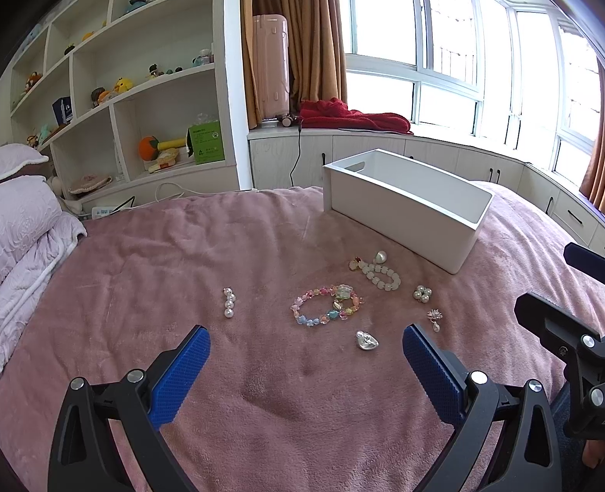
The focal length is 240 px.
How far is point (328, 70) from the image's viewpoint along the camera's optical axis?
1.030 m

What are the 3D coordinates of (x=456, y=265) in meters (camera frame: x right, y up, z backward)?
(0.237, -0.027, -0.311)

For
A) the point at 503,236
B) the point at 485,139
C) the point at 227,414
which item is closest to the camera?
the point at 227,414

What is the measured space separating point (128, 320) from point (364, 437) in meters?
0.348

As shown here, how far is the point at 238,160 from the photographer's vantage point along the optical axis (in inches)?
26.84

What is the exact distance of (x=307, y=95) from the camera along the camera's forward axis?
3.625 ft

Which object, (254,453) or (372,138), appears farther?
(372,138)

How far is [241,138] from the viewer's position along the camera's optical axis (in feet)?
2.479

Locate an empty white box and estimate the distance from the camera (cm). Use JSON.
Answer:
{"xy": [406, 204], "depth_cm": 33.6}

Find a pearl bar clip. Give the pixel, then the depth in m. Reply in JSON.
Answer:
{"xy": [228, 302], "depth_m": 0.296}

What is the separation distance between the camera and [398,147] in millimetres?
982

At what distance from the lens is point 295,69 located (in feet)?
3.363

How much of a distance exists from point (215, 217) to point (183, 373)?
1.474 ft

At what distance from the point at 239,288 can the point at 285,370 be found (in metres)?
0.141

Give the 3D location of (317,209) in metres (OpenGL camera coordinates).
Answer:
(0.031, 0.076, -0.492)

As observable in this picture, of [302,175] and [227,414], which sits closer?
[227,414]

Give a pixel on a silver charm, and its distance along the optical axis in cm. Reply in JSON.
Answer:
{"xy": [366, 340], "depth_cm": 24.6}

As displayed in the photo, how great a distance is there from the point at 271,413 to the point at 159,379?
0.171m

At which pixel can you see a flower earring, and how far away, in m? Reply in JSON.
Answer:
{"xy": [434, 319], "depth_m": 0.259}

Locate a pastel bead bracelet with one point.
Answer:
(326, 306)

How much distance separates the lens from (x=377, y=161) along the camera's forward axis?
51.6 centimetres

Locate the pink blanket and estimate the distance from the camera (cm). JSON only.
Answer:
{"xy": [185, 245], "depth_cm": 41.4}

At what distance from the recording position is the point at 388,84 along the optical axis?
1314mm
